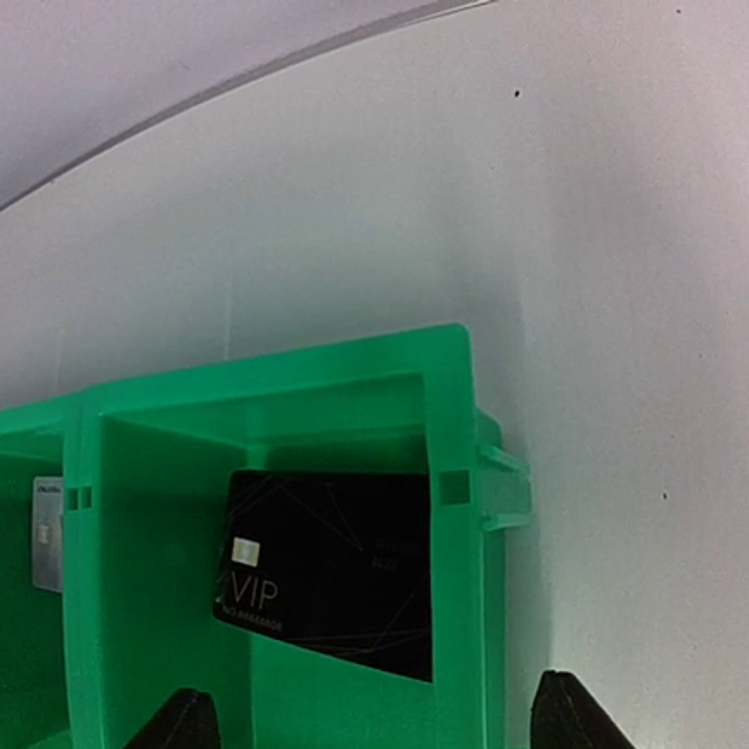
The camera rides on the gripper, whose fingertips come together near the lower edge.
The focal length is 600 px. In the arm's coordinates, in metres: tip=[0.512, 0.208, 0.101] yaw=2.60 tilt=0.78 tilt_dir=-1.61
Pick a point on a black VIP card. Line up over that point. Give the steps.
Black VIP card: pixel (324, 571)
Spot straight below the gripper: (490, 633)
Error right in the image ≈ -0.048 m
Error up in the image ≈ 0.021 m
Image right, in the arm's axes = (cos(yaw), sin(yaw)) = (cos(2.60), sin(2.60)) = (-0.857, 0.516)
Image up, in the arm's axes = (-sin(yaw), cos(yaw)) = (-0.516, -0.857)
Move = error right × image right + error up × image up = -0.048 × (-0.857, 0.516) + 0.021 × (-0.516, -0.857) = (0.030, -0.043) m
Goal = tip + move = (0.512, 0.208) + (0.030, -0.043) = (0.542, 0.165) m
Length of the move = √(0.030² + (-0.043)²) = 0.052 m
Lined up to begin with (within 0.02 m)? 0.052 ≥ 0.02, so no
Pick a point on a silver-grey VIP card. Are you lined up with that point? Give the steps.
Silver-grey VIP card: pixel (47, 544)
Spot straight below the gripper: (490, 633)
Error right in the image ≈ -0.200 m
Error up in the image ≈ 0.026 m
Image right, in the arm's axes = (cos(yaw), sin(yaw)) = (cos(2.60), sin(2.60)) = (-0.857, 0.516)
Image up, in the arm's axes = (-sin(yaw), cos(yaw)) = (-0.516, -0.857)
Move = error right × image right + error up × image up = -0.200 × (-0.857, 0.516) + 0.026 × (-0.516, -0.857) = (0.158, -0.125) m
Goal = tip + move = (0.512, 0.208) + (0.158, -0.125) = (0.670, 0.083) m
Length of the move = √(0.158² + (-0.125)²) = 0.201 m
Lined up (within 0.02 m)? 0.201 ≥ 0.02, so no
